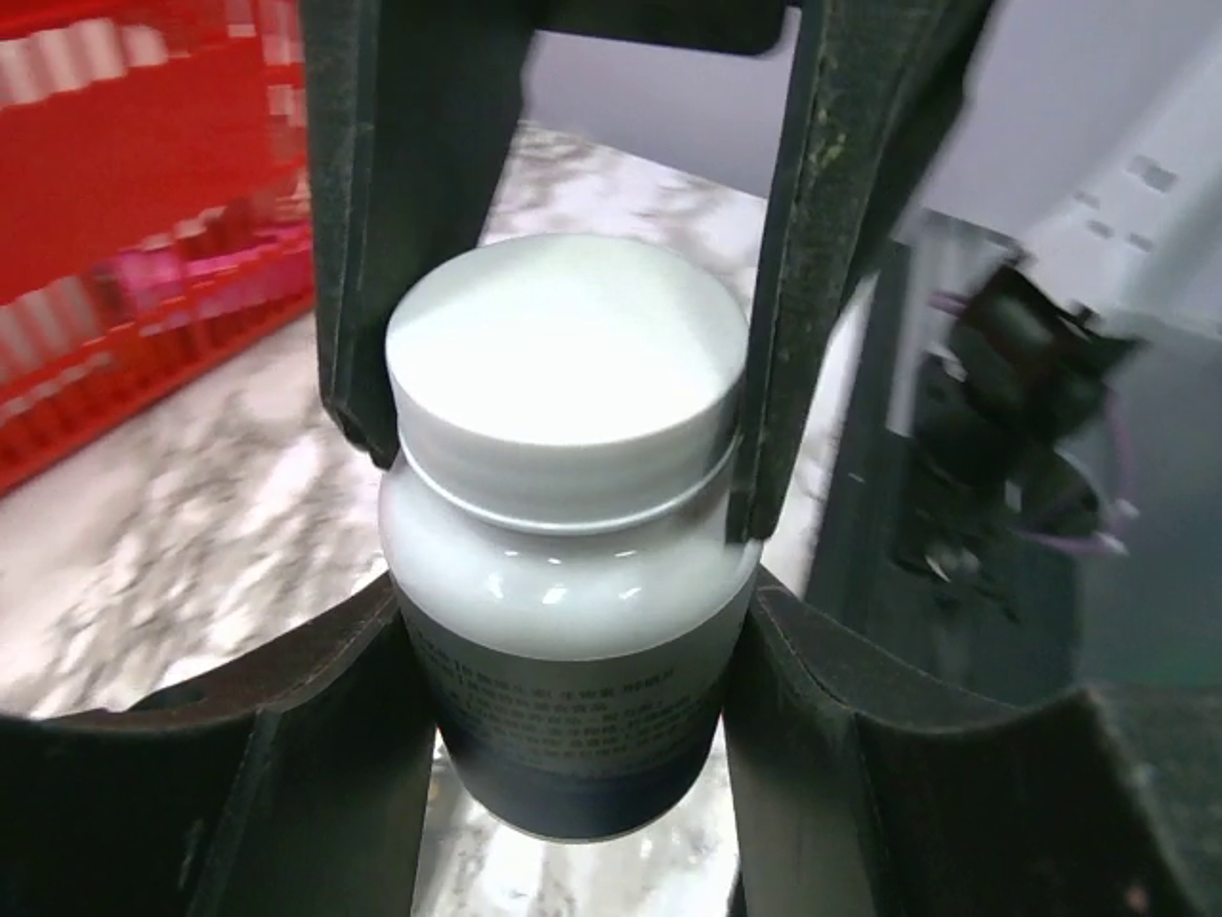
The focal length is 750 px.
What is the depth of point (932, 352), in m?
0.57
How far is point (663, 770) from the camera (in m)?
0.11
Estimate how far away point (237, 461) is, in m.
0.42
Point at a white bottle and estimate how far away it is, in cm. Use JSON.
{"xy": [566, 367], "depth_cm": 7.6}
